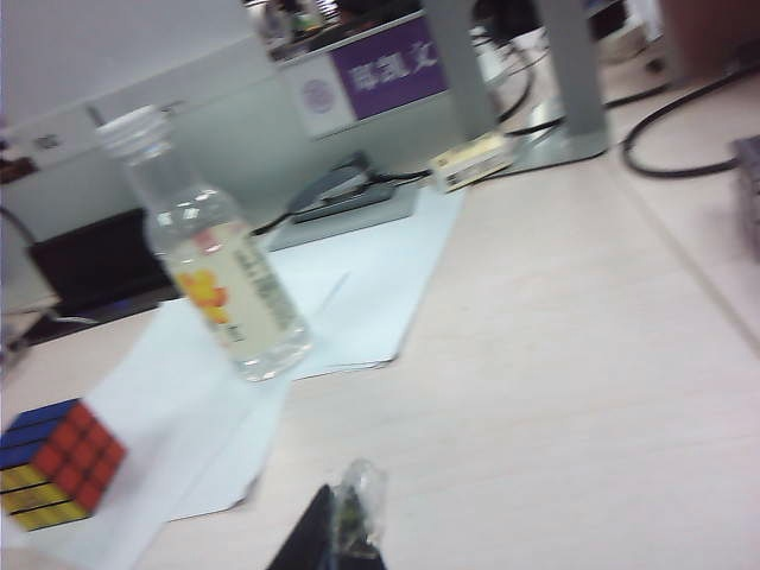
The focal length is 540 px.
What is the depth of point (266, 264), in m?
0.394
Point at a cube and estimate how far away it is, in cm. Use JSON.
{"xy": [62, 457], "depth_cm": 34.8}
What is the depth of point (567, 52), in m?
0.533
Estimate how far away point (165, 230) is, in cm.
35.4
